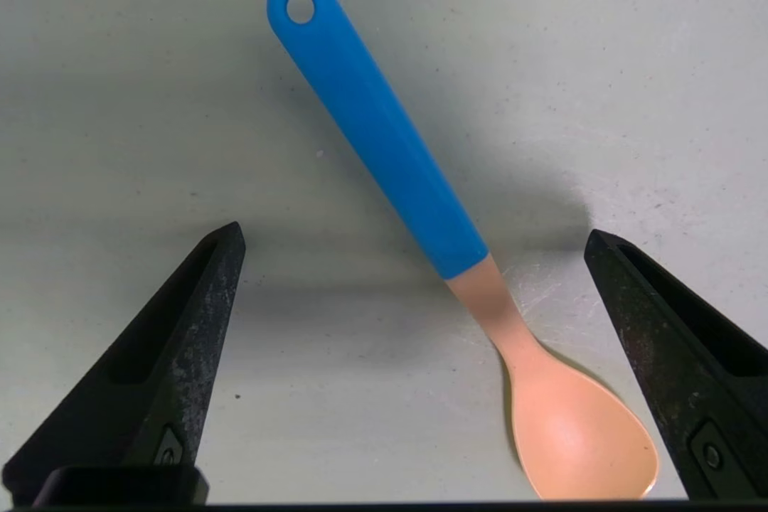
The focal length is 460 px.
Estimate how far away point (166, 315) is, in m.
0.09
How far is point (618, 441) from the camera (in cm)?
14.5
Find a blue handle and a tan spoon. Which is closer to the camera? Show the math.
Blue handle: at (321, 41), depth ≈ 9.0 cm
Tan spoon: at (581, 436), depth ≈ 14.5 cm
Comparison: 9.0 < 14.5
Closer to the camera: blue handle
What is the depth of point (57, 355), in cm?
13.4
